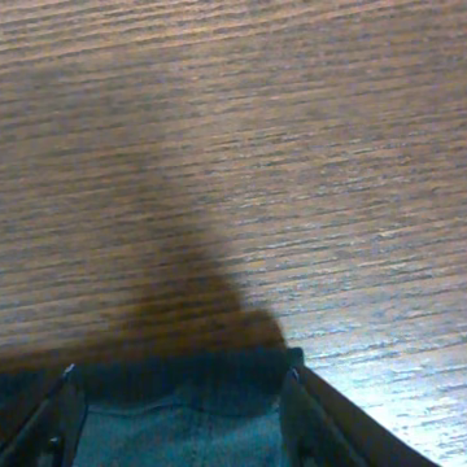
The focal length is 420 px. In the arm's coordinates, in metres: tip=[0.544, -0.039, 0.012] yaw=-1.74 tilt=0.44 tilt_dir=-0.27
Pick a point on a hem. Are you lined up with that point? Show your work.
Hem: pixel (186, 383)
Where the gripper would land: (175, 365)
Offset right in the image ≈ 0.003 m
Offset up in the image ≈ -0.005 m
Image right, in the arm's axes = (cos(yaw), sin(yaw)) = (cos(-1.74), sin(-1.74)) = (-0.168, -0.986)
Image up, in the arm's axes = (-sin(yaw), cos(yaw)) = (0.986, -0.168)
Move = offset right × image right + offset up × image up = 0.003 × (-0.168, -0.986) + (-0.005) × (0.986, -0.168) = (-0.005, -0.002) m
Target = tip + move = (0.544, -0.039) + (-0.005, -0.002) = (0.539, -0.041) m
Length of the move = √((-0.005)² + (-0.002)²) = 0.005 m
Lined up (within 0.02 m)? 0.005 < 0.02, so yes
